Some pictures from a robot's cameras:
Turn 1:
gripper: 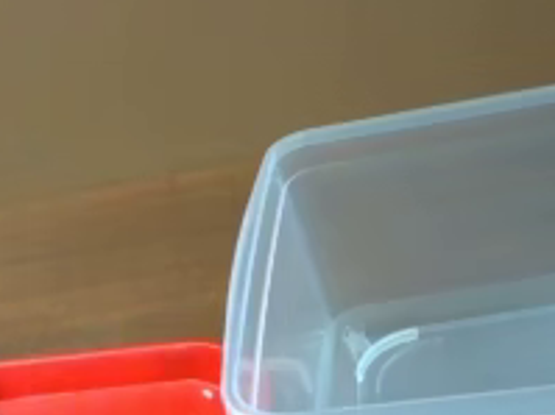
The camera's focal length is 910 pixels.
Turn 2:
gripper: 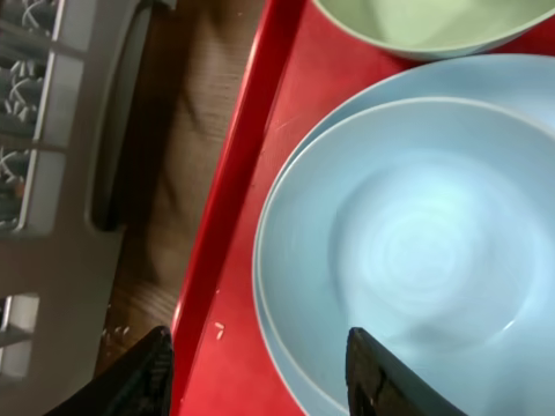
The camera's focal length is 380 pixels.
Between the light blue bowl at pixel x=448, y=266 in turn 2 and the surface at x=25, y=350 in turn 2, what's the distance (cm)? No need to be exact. The segment joining the light blue bowl at pixel x=448, y=266 in turn 2 and the surface at x=25, y=350 in turn 2 has a length of 24 cm.
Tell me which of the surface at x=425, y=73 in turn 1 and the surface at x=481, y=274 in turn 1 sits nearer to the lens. In the depth comparison of the surface at x=425, y=73 in turn 1 and the surface at x=481, y=274 in turn 1, the closer one is the surface at x=481, y=274 in turn 1.
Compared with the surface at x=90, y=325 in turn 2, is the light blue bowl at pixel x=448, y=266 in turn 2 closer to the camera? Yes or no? yes
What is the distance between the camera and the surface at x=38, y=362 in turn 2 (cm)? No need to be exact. Relative to the camera, the surface at x=38, y=362 in turn 2 sits at a depth of 22 cm.
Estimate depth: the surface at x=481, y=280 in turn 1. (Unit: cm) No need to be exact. The surface at x=481, y=280 in turn 1 has a depth from the camera of 42 cm.
